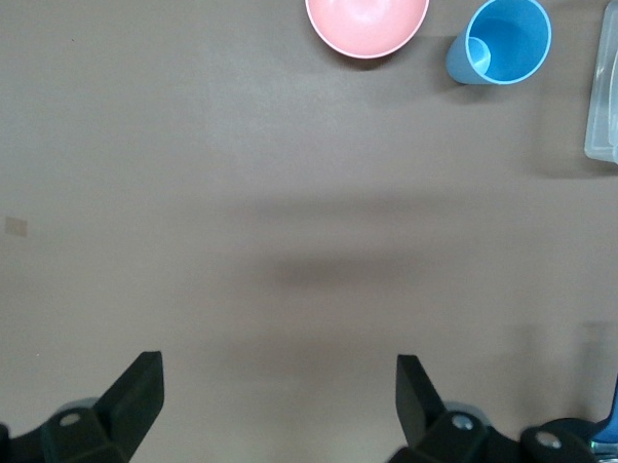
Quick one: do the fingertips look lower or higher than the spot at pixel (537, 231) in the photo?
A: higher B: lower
B
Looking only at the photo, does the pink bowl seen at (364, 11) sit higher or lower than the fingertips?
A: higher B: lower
A
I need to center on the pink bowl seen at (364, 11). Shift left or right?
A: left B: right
B
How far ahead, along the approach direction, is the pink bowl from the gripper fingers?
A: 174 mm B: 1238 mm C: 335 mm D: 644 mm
C
